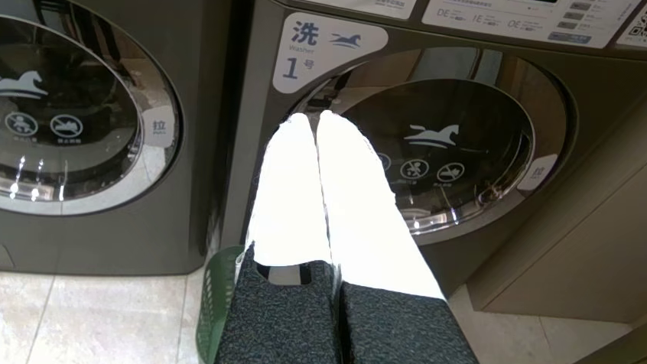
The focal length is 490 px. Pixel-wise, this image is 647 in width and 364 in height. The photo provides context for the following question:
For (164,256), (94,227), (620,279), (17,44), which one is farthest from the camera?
(620,279)

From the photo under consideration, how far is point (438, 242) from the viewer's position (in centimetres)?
116.1

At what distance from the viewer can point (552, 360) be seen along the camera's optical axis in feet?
4.943

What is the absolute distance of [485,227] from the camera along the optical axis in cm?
114.0

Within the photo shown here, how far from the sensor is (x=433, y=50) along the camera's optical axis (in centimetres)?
74.0

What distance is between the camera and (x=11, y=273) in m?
1.197

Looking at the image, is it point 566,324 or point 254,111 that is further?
point 566,324

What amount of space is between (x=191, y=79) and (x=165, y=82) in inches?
1.67

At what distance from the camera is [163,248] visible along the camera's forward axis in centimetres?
118.0

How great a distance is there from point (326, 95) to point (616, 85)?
0.464 meters

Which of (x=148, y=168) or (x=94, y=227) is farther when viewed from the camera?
(x=94, y=227)

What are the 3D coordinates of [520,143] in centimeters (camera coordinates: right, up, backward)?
(35.9, 7.3, -96.2)

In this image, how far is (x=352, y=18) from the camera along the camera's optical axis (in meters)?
0.689

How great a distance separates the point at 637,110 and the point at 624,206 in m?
0.254

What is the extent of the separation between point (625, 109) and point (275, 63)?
23.87 inches

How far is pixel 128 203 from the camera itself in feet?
3.336

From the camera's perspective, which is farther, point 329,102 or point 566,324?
point 566,324

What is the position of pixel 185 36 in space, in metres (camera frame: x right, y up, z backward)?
(-0.205, 0.216, -0.720)

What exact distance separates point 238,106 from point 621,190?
78.4 cm

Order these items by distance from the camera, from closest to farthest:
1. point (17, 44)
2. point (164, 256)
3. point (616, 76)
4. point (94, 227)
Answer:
1. point (17, 44)
2. point (616, 76)
3. point (94, 227)
4. point (164, 256)

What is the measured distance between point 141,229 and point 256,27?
0.595m

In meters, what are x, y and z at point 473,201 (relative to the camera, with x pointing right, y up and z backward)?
(0.306, -0.038, -1.085)

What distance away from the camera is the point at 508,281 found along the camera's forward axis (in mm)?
1366
